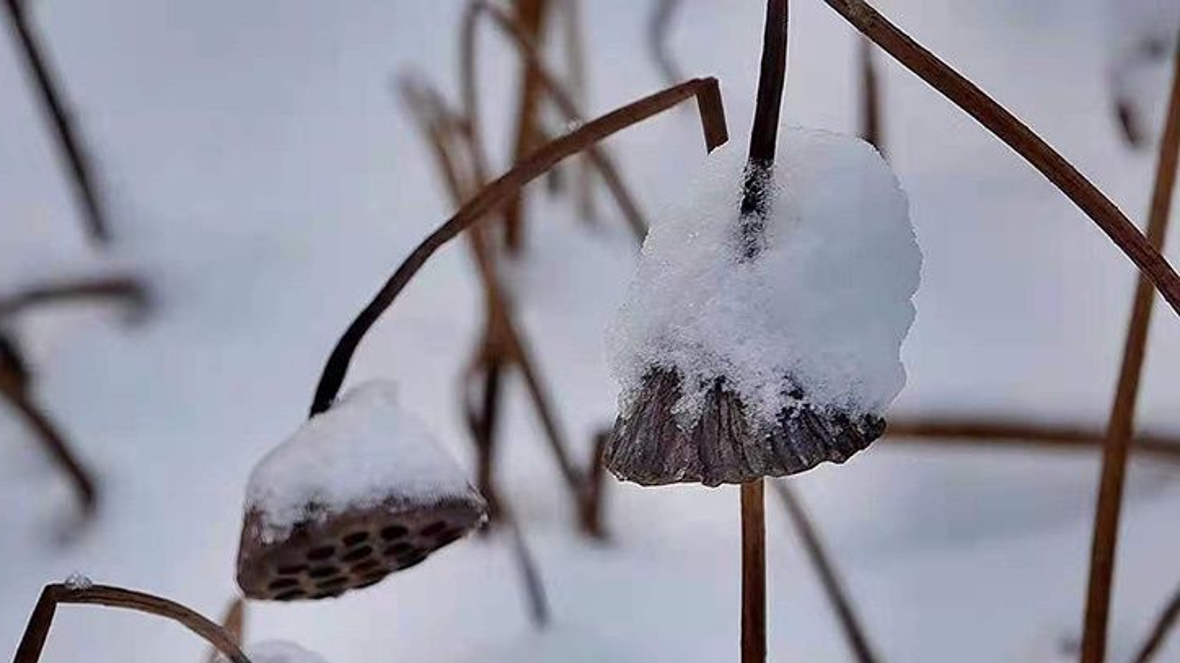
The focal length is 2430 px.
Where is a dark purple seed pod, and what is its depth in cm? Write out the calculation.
Location: (351, 502)
Edge pixels: (237, 567), (445, 453)
Size in pixels = √((445 - 237)² + (567 - 453)²) = 237 px
Physical size ≈ 7.3 cm
Distance = focal length · physical size / size in pixels = 2430 · 7.3 / 237 = 74.8 cm
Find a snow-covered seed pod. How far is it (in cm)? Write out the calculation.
Location: (766, 318)
Edge pixels: (659, 484), (874, 152)
Size in pixels = √((874 - 659)² + (484 - 152)²) = 396 px
Physical size ≈ 11.0 cm
Distance = focal length · physical size / size in pixels = 2430 · 11.0 / 396 = 67.5 cm
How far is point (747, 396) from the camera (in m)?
0.659
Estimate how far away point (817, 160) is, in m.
0.686
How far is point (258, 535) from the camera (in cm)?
73.6
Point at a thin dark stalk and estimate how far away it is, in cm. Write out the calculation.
Location: (497, 199)
Edge pixels: (312, 404), (713, 79)
Size in pixels = √((713 - 312)² + (404 - 79)²) = 516 px
Physical size ≈ 15.8 cm
Distance = focal length · physical size / size in pixels = 2430 · 15.8 / 516 = 74.4 cm
